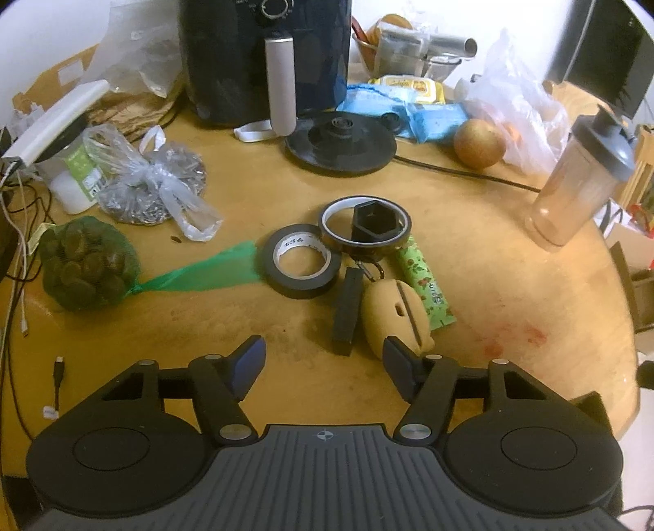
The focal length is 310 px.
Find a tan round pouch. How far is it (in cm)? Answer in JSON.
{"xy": [395, 321], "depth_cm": 20.7}
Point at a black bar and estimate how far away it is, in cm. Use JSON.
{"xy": [348, 311], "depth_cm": 22.3}
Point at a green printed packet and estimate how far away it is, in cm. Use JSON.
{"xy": [425, 282], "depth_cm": 24.9}
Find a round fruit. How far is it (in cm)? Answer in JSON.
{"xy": [478, 143], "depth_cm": 32.6}
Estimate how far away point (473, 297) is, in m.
0.27
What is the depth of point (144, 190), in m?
0.28
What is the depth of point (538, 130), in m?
0.30
